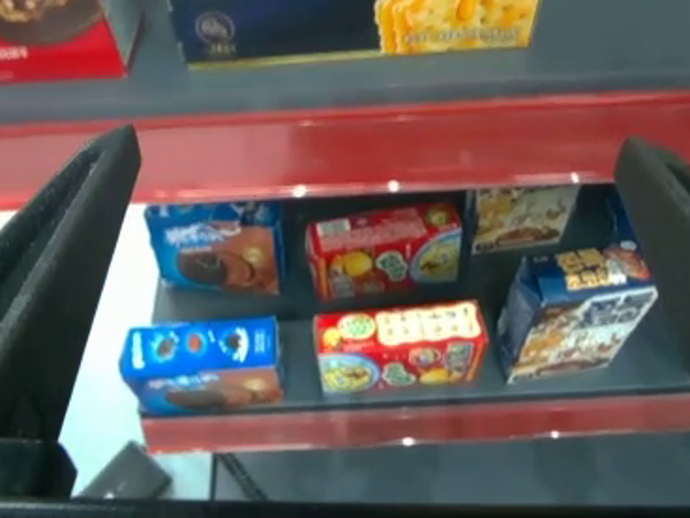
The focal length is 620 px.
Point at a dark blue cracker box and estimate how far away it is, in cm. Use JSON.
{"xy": [201, 365], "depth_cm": 49.0}
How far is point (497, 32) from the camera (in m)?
0.255
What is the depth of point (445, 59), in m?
0.257
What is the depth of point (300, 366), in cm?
55.9
